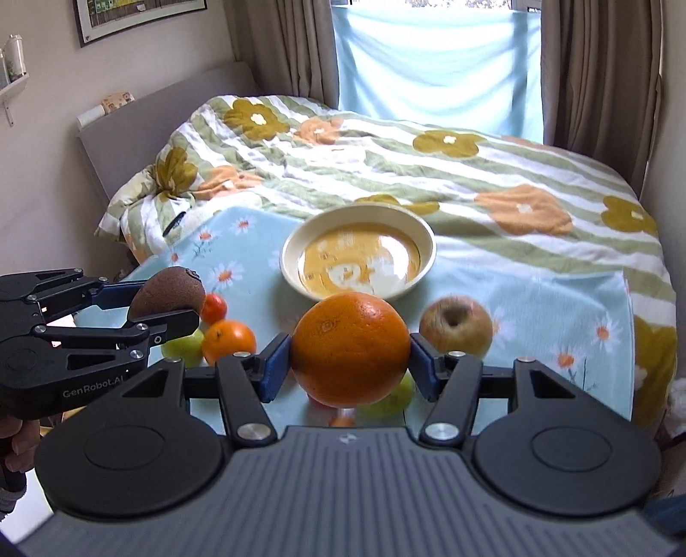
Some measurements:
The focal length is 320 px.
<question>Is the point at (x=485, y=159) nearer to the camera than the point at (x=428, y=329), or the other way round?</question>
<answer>The point at (x=428, y=329)</answer>
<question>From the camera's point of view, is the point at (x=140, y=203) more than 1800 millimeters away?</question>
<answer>No</answer>
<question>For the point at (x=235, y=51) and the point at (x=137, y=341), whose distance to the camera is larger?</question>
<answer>The point at (x=235, y=51)</answer>
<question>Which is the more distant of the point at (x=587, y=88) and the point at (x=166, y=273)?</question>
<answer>The point at (x=587, y=88)</answer>
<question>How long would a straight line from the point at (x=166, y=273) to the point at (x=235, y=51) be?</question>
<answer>1913 millimeters</answer>
